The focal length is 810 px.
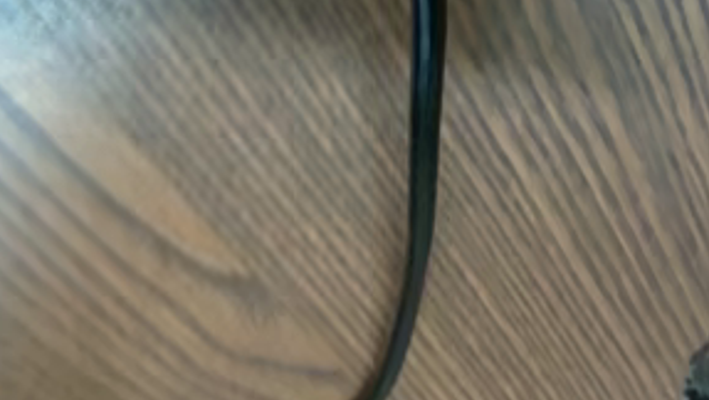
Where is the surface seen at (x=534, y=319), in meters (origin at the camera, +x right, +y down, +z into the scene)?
(0.040, 0.027, 0.189)

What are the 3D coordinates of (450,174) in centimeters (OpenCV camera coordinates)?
(1.9, -0.5, 16.0)

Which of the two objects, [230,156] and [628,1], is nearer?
[628,1]

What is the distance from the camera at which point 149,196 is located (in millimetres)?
165

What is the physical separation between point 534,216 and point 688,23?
0.161 ft

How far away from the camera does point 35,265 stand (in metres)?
0.181

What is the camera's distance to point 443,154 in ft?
0.515

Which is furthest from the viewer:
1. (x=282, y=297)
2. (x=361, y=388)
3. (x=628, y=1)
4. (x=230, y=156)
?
(x=361, y=388)

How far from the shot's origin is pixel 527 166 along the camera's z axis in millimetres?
159

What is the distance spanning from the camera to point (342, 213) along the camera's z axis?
0.168 m

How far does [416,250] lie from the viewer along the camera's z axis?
17.3 cm

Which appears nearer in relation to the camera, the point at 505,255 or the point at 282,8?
the point at 282,8

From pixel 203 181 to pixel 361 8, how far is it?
51 millimetres

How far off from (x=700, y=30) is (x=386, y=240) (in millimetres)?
73

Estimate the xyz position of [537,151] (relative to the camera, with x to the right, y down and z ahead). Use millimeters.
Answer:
(35, -10, 156)

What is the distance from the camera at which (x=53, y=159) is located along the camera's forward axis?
0.159m

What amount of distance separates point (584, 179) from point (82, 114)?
0.323 ft

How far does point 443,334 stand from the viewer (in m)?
0.194

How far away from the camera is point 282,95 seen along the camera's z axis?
14.8cm

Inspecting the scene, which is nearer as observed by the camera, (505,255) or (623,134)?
(623,134)

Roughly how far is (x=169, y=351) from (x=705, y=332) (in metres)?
0.125

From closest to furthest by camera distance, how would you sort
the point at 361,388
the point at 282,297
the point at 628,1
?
the point at 628,1, the point at 282,297, the point at 361,388

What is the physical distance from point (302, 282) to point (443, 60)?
0.214 feet
